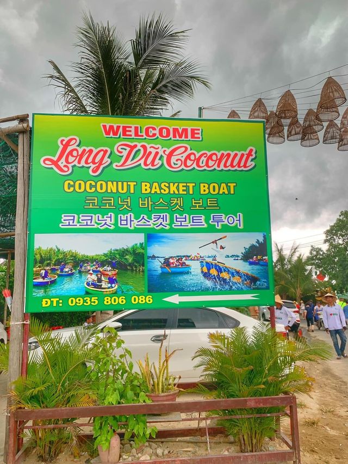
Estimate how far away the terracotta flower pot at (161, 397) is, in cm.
393.4
